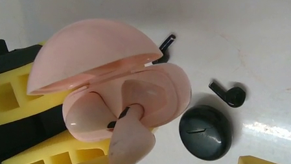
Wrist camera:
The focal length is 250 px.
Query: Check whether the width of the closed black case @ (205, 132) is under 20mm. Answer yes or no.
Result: No
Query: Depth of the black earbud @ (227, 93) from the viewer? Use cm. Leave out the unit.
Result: 20.4
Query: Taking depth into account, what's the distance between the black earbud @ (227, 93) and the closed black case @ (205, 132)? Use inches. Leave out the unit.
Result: 1.5
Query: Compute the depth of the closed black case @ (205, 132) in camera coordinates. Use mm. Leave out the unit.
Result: 211
